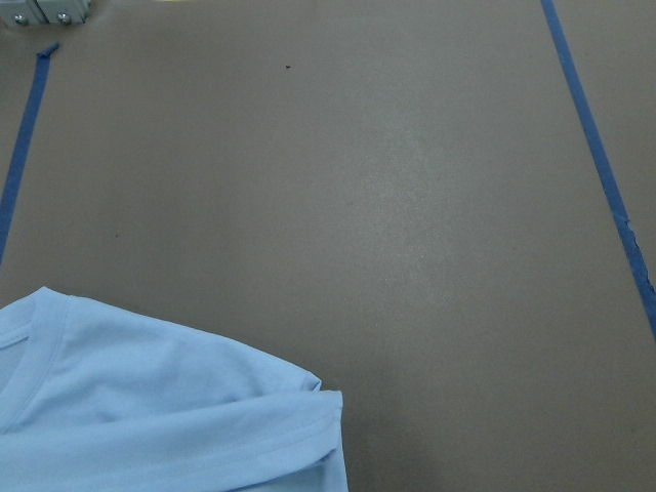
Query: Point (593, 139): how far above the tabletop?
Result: 0.0 inches
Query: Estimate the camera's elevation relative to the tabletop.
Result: 10.8 inches
